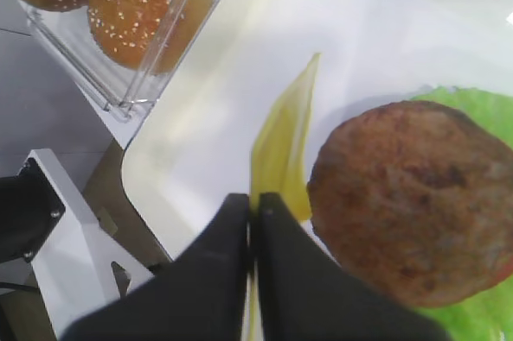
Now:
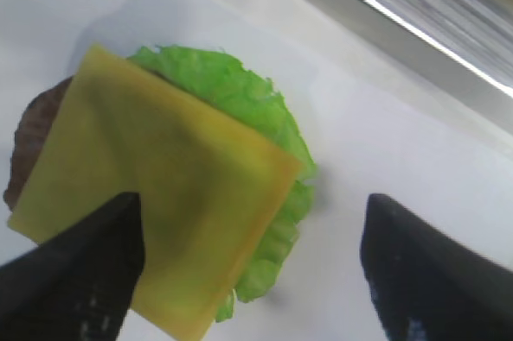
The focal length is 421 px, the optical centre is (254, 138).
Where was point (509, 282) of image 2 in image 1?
on the gripper
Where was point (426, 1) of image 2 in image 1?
out of view
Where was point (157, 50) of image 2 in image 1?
[453, 90]
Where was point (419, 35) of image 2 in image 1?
out of view
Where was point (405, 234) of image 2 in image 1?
on the gripper
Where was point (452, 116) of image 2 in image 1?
out of view
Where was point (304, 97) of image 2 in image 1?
out of view
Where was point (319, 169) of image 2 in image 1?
out of view
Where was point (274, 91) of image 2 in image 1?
out of view
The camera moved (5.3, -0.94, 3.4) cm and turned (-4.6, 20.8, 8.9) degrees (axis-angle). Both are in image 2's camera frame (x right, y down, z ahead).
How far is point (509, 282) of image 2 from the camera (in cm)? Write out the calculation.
In image 1: it moves with the camera, so can't triangulate
Depth ≈ 7.3 cm
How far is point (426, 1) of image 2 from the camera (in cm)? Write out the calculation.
In image 1: out of view, so can't triangulate
Depth ≈ 15.7 cm
